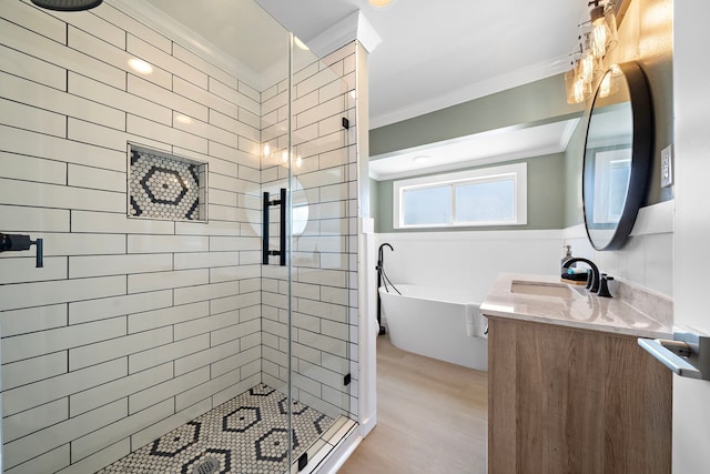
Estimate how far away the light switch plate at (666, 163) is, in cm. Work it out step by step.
Edges: (667, 145), (667, 187)
Actual size: about 13.2 cm
Apparent size = 187 - 145 = 42 px
Focal length: about 260 px
Depth = focal length * actual size / apparent size = 260 * 13.2 / 42 = 81.7 cm
